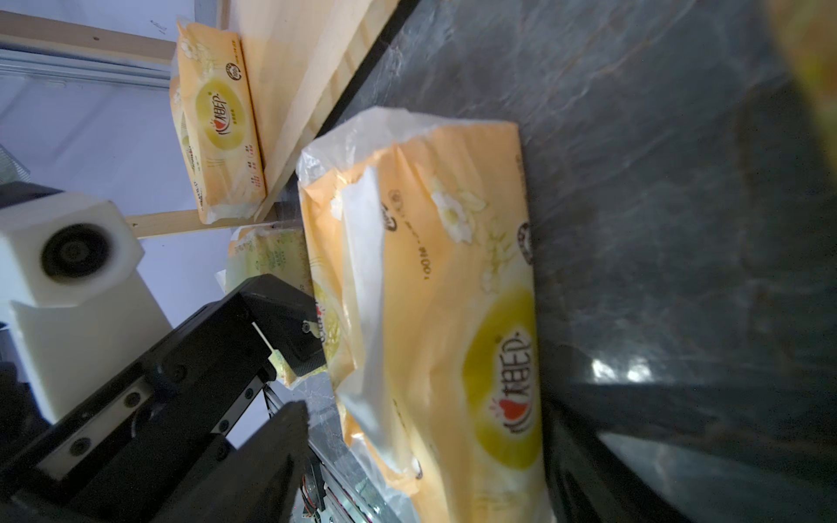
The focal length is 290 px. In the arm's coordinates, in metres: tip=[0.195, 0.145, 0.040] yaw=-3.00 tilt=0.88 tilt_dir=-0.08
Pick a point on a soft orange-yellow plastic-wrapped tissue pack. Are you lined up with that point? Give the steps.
Soft orange-yellow plastic-wrapped tissue pack: pixel (210, 91)
Going straight down, the gripper lands at: (486, 376)
Error right in the image ~ -0.234 m
Error up in the image ~ 0.122 m
Image right, in the arm's axes = (cos(yaw), sin(yaw)) = (cos(-3.00), sin(-3.00)) = (-0.990, -0.141)
Image up, in the arm's axes = (-sin(yaw), cos(yaw)) = (0.141, -0.990)
Move = error right * image right + error up * image up = -0.234 * (-0.990, -0.141) + 0.122 * (0.141, -0.990) = (0.249, -0.088) m
Target = tip + move = (0.195, 0.145) + (0.249, -0.088) = (0.444, 0.057) m
Length of the move = sqrt(0.249**2 + (-0.088)**2) = 0.264 m
Lined up (within 0.02 m)? 0.264 >= 0.02, so no
